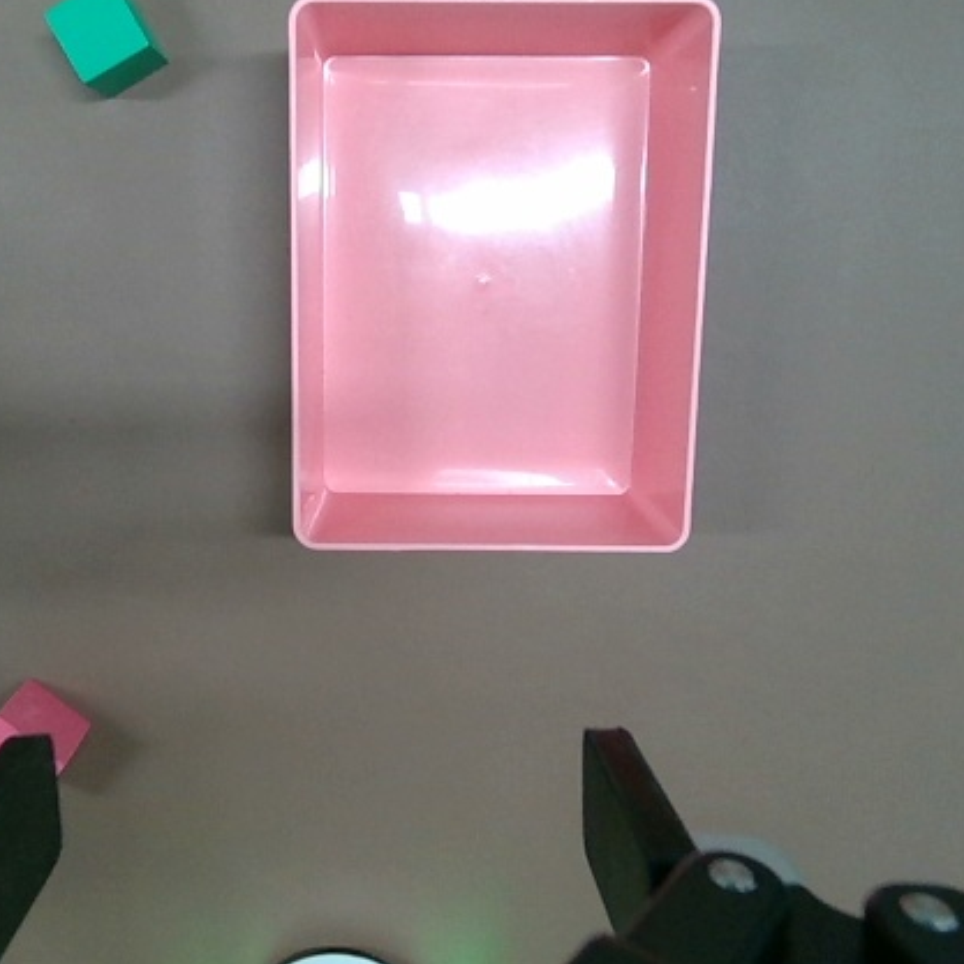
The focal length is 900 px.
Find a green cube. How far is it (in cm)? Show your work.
Position in the image: (105, 38)
Edge pixels: (70, 59), (141, 16)
Apparent size = √((141 − 70)² + (59 − 16)²) = 83 px
Real size ≈ 5.2 cm
Depth = focal length × real size ÷ apparent size = 900 × 5.2 ÷ 83 = 56.4 cm
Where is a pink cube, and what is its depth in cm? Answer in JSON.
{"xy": [33, 713], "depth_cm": 65.2}
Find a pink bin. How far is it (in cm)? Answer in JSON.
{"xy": [505, 153], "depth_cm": 59.9}
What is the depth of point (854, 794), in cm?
67.3
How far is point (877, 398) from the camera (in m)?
0.621
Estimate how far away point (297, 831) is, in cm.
69.1
